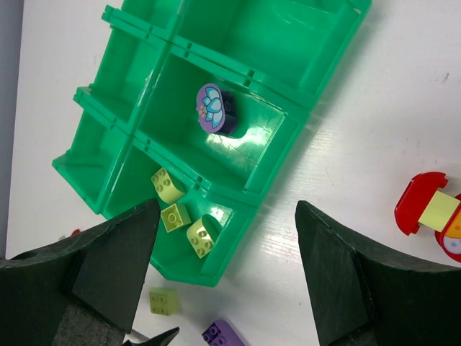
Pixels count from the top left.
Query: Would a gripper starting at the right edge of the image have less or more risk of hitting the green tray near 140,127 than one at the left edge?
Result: less
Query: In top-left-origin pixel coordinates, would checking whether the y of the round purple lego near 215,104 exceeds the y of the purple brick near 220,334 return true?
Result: no
